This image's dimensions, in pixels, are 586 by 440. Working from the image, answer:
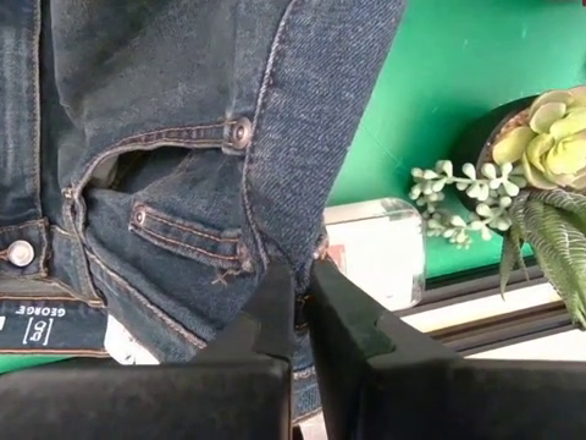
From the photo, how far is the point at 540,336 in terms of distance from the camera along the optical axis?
0.43 m

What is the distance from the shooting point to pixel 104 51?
19.5 centimetres

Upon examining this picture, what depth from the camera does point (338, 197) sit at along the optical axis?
1.140 feet

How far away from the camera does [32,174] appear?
217 millimetres

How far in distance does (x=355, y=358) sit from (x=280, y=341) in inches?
0.49

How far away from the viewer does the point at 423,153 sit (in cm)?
35.9

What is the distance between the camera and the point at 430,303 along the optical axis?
38.8 centimetres

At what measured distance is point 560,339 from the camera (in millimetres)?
437

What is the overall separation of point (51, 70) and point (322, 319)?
0.685ft

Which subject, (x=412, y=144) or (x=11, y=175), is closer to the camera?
(x=11, y=175)

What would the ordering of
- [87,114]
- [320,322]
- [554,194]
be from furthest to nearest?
[554,194]
[87,114]
[320,322]

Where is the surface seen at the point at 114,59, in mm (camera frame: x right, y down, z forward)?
(-92, -83, 196)

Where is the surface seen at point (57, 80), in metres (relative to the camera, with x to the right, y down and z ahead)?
(-0.126, -0.075, 0.200)

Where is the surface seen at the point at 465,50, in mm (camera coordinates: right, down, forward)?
(144, -142, 347)

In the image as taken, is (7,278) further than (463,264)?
No

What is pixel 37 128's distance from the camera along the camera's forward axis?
20.9 cm

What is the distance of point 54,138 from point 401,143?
10.54 inches

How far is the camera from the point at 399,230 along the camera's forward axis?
32.4cm

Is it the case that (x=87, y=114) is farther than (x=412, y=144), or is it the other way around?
(x=412, y=144)

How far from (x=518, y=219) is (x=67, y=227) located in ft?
1.01

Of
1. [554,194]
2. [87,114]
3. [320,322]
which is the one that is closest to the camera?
[320,322]

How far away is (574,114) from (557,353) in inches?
10.52

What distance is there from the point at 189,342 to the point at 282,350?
80 millimetres
